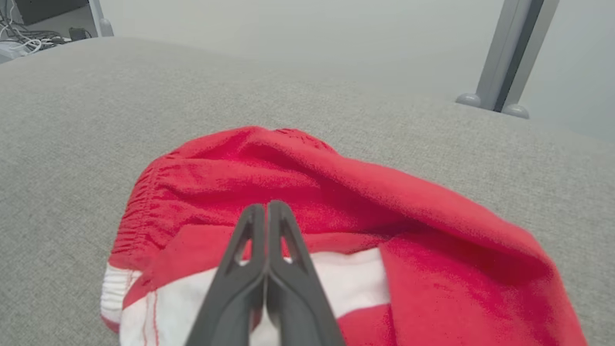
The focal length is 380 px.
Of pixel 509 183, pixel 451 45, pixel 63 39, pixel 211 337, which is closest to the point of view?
pixel 211 337

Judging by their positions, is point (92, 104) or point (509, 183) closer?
point (509, 183)

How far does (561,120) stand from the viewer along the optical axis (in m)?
0.63

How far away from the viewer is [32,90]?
36.2 centimetres

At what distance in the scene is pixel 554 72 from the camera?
0.61 m

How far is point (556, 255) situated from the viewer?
209 mm

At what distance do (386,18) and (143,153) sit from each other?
1.791 ft

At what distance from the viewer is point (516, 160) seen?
0.28 metres

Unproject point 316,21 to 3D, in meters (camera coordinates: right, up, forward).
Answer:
(0.014, 0.291, 0.745)

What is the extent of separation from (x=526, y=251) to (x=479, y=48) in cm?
59.9

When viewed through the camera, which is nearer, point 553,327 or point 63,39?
point 553,327

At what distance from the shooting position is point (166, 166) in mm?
174

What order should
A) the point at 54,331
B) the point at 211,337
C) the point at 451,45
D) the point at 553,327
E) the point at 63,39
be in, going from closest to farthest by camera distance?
the point at 211,337, the point at 553,327, the point at 54,331, the point at 451,45, the point at 63,39

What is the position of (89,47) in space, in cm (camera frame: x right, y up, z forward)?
(-30.0, 17.3, 49.2)

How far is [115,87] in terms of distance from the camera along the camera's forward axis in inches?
14.33

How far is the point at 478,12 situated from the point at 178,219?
0.61 m

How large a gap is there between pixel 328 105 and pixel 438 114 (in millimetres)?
94

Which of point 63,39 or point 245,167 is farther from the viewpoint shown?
point 63,39

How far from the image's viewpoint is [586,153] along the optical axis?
306 mm

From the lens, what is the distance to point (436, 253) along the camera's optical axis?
0.13 metres

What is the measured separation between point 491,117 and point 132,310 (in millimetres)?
326

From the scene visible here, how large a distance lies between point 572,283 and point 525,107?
0.53m

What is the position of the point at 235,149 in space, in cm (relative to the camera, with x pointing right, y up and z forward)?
(-3.5, 1.1, 18.2)
